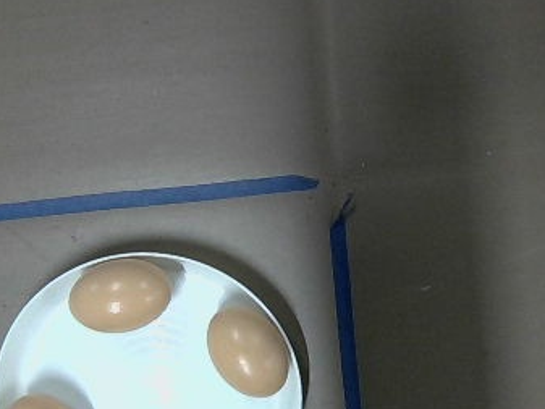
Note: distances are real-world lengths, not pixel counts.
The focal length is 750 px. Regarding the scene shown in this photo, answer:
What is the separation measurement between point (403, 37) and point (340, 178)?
0.292ft

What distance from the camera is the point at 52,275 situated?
46.2cm

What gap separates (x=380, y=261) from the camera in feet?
1.470

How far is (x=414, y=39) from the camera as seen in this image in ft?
1.393

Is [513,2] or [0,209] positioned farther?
[0,209]

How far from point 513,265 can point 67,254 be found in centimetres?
26.9

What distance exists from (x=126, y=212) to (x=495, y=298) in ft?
0.749

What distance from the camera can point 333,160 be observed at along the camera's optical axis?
0.440m

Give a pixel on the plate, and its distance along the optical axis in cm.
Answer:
(156, 379), 46.5 cm

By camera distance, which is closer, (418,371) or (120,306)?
(120,306)

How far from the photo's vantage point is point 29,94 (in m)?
0.444

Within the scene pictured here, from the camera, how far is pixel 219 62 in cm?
43.4

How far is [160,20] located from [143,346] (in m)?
0.194

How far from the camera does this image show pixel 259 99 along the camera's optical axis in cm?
43.6

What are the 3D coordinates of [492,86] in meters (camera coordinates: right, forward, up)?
(0.128, 0.426, 0.069)

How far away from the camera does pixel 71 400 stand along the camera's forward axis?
470 millimetres

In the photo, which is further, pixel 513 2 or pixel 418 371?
pixel 418 371

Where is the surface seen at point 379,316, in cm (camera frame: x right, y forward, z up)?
(6.5, 45.4, -6.8)
